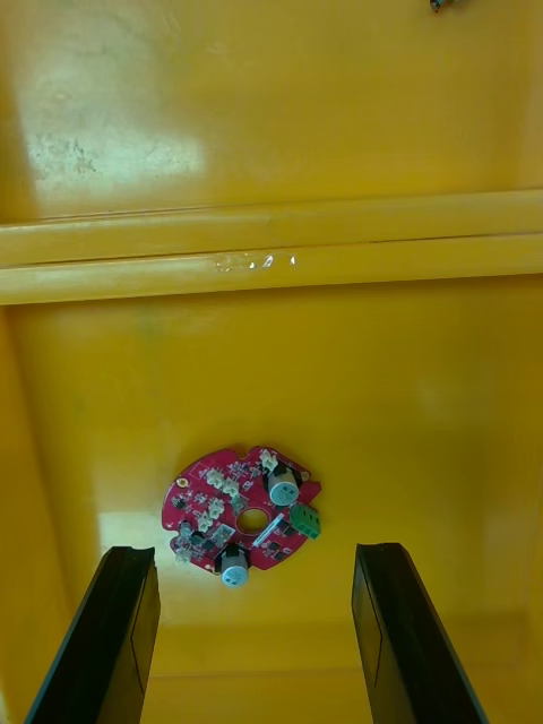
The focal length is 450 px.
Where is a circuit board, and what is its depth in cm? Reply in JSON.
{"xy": [206, 506], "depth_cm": 25.4}
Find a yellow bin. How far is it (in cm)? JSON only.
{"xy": [356, 247], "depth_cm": 16.8}
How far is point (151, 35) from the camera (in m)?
0.206
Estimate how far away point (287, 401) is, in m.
0.251
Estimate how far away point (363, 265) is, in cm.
16.9
